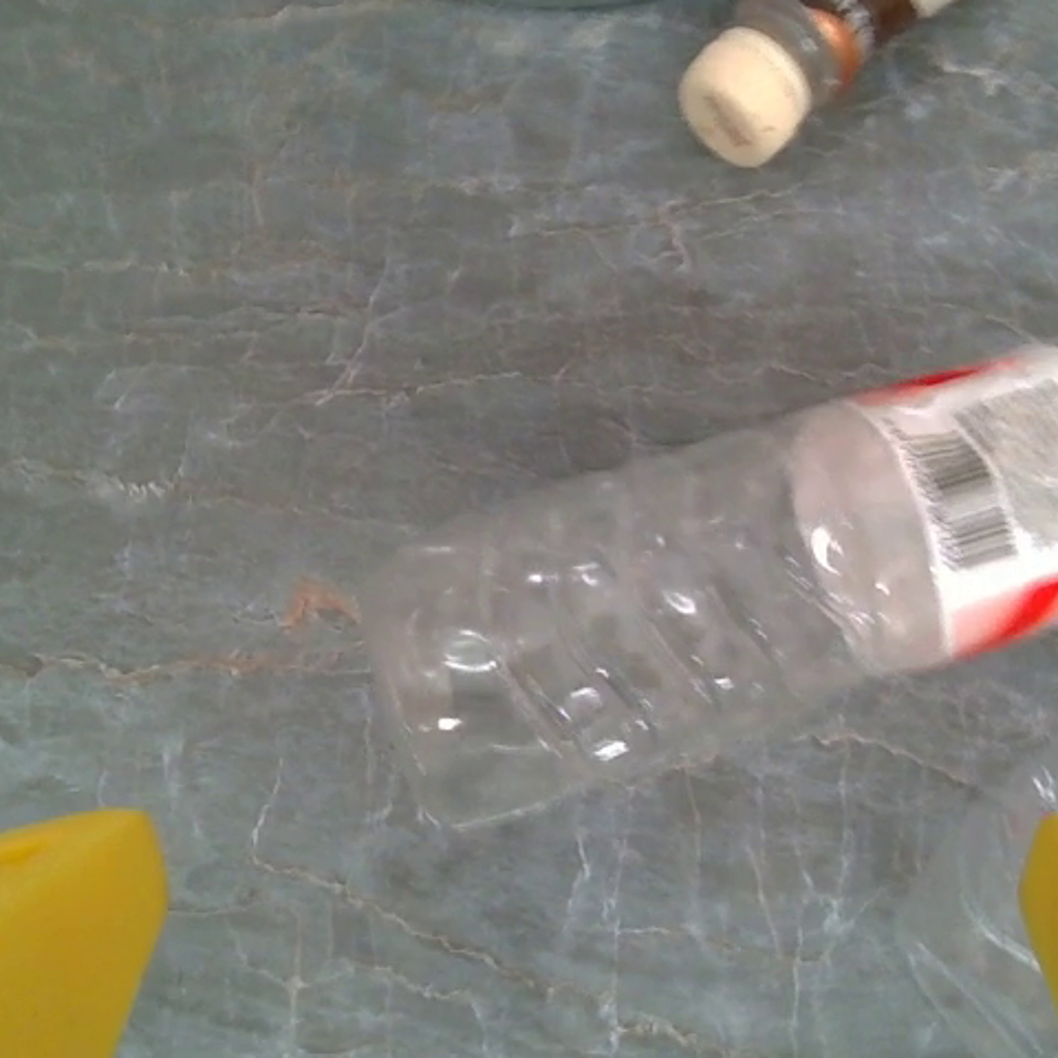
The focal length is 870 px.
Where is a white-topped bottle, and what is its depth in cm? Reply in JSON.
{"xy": [662, 611], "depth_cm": 17.8}
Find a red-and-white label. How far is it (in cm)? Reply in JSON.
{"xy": [1043, 519], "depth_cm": 16.5}
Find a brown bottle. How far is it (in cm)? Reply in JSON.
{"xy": [790, 56], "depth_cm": 21.8}
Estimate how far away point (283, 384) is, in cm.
22.9
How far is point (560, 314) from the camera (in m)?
0.236
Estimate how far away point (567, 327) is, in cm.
23.6
